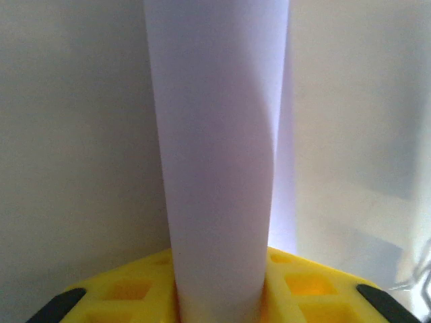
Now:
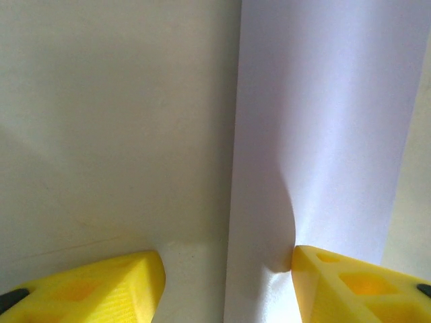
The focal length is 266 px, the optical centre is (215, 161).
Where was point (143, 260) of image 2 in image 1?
moved
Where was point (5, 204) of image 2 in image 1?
out of view
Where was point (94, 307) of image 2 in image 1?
on the gripper
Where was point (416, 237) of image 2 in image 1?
[316, 230]
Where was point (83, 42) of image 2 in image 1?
out of view
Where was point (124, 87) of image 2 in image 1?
out of view
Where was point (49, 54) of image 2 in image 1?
out of view
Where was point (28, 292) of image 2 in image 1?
on the gripper
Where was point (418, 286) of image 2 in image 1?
on the gripper
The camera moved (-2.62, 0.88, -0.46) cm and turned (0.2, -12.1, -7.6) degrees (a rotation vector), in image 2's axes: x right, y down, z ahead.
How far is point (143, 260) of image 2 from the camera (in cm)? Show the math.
In image 1: it moved, so can't triangulate
Depth: about 8.0 cm
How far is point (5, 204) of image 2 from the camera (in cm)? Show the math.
In image 1: out of view, so can't triangulate
Depth: about 6.8 cm
